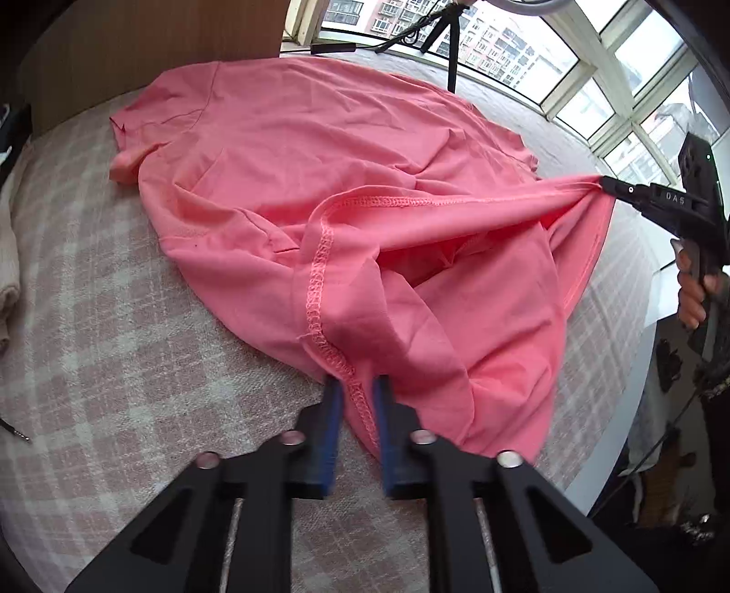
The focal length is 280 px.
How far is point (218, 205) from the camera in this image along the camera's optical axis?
13.1cm

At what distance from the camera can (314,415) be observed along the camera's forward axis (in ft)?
0.30

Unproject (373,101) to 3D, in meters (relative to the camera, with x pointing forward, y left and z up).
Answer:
(0.207, -0.012, 0.193)

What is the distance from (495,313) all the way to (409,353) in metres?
0.08

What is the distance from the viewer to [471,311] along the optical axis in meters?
0.15

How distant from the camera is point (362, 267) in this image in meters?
0.11

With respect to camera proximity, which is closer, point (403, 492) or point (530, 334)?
point (403, 492)

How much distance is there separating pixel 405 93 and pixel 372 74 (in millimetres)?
44

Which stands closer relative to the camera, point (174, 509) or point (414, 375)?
point (174, 509)

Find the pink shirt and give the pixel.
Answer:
(346,192)

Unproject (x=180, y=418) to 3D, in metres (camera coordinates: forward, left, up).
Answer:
(0.116, 0.094, -0.057)

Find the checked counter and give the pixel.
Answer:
(105,365)

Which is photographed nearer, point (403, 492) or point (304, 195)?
point (403, 492)

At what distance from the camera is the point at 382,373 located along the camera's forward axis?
11.4 centimetres

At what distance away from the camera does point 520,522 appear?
0.138 ft

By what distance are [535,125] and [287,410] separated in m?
0.90

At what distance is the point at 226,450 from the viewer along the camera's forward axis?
0.12 metres

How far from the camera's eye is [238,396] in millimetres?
130

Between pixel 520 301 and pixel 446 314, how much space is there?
0.06m
